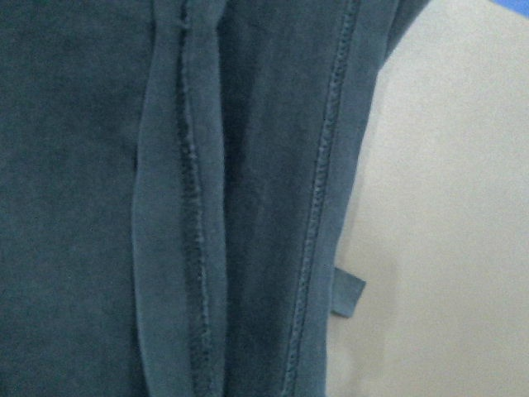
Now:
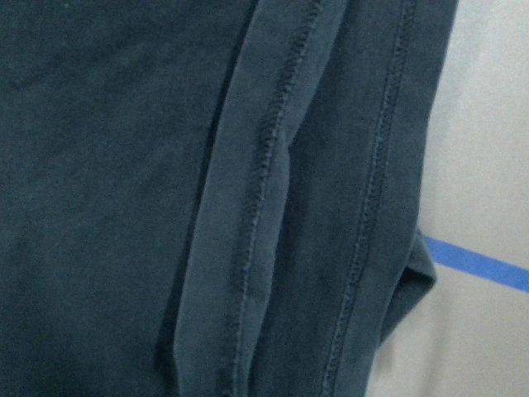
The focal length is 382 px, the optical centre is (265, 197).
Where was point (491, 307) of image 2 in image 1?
[486, 32]
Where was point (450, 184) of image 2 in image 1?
out of view
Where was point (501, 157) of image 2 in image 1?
out of view
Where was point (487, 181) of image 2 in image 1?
out of view
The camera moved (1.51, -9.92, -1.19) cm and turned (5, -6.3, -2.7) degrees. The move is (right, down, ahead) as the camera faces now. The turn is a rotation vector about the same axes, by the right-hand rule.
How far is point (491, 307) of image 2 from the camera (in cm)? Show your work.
In image 1: (486, 32)
Lens distortion: small
Without the rotation = (486, 32) rotated by (-5, 6.3, 2.7) degrees = (545, 72)
Disparity in y = 72 - 307 = -235 px
Pixels from centre = 72 - 197 = -125 px
Depth = (focal length · move down - pixels from centre · move ahead) / disparity = (382 · (-9.92) - (-125) · (-1.19)) / (-235) = (-3789.44 - 148.75) / (-235) = -3938.19 / (-235) = 16.8 cm
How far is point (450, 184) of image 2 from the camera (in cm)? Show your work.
In image 1: out of view, so can't triangulate
Depth by eye ≈ 16.5 cm
